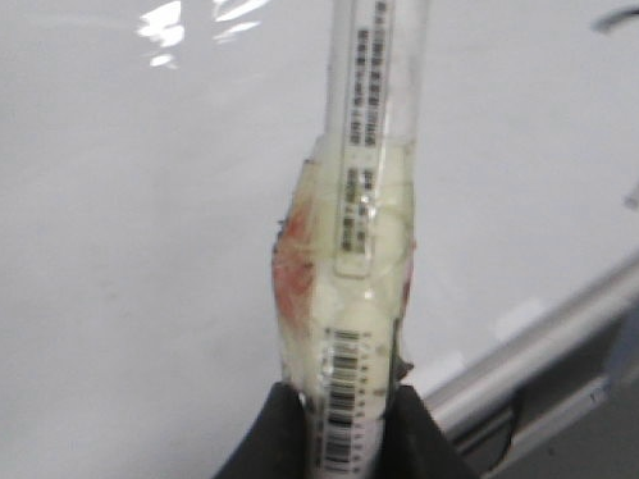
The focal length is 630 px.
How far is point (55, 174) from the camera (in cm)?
19.1
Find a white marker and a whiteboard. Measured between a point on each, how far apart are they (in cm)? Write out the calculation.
White marker: at (364, 224), depth ≈ 9.7 cm
Whiteboard: at (88, 224), depth ≈ 19.8 cm
Gap in the image plane ≈ 8.3 cm
Depth gap = 19.8 − 9.7 = 10.1 cm
Distance = √(gap in the image plane² + depth gap²) = √(8.3² + 10.1²) = 13.1 cm
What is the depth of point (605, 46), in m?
0.247
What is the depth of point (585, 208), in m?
0.265
